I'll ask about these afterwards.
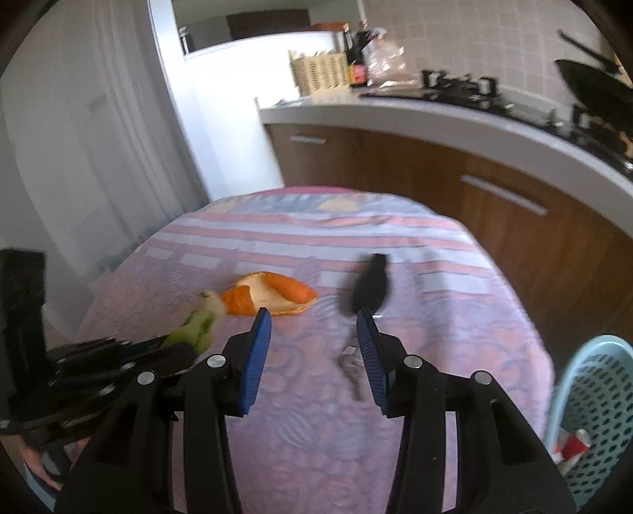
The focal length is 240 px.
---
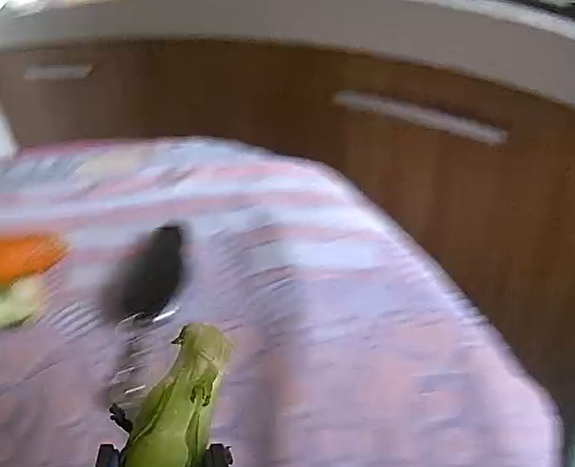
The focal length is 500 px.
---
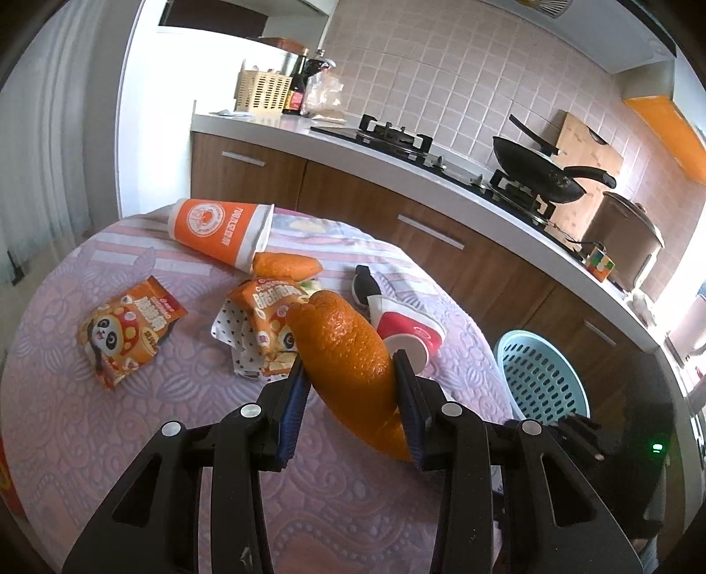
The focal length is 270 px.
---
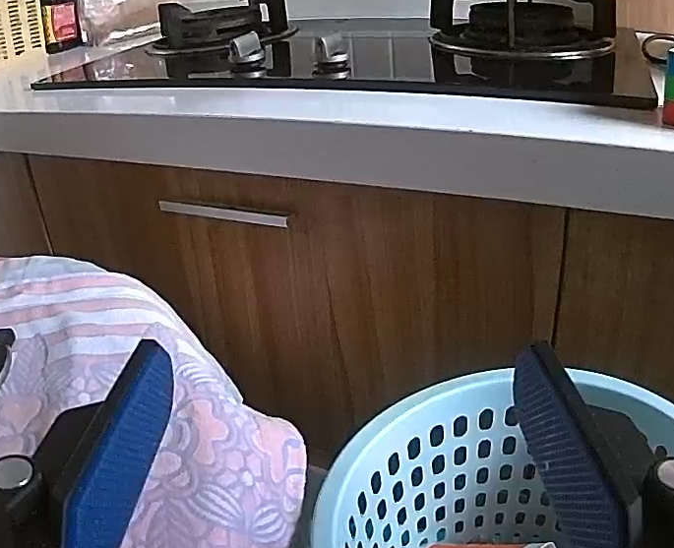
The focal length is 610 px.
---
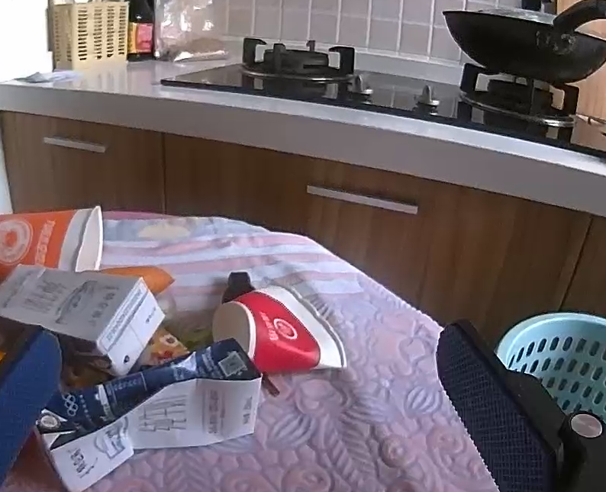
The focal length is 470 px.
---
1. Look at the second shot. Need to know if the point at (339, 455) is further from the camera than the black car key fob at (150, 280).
no
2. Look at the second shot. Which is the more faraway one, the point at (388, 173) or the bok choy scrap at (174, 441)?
the point at (388, 173)
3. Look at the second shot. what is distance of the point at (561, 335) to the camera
approx. 40.8 cm
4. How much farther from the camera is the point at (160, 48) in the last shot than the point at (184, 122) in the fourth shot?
48.8 cm
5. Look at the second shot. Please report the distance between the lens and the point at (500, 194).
approx. 38.7 cm
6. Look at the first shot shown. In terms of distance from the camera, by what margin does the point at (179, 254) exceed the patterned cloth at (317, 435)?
approx. 17.4 cm
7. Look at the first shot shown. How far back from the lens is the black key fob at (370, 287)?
approx. 21.0 cm
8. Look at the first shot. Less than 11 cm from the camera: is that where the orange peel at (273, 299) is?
no
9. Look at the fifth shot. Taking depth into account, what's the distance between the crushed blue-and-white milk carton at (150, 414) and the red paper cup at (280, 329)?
approx. 11.0 cm
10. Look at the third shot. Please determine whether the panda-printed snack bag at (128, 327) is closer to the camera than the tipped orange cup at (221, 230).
yes
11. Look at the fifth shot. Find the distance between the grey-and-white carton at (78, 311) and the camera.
approx. 26.2 cm
